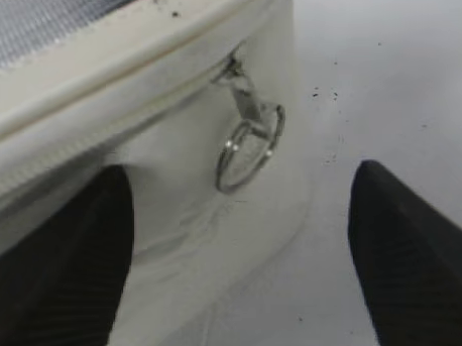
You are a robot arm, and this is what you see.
For a straight-on approach to the zipper at pixel (74, 151), shift the end effector 3.4 cm to the left and 2.2 cm up.
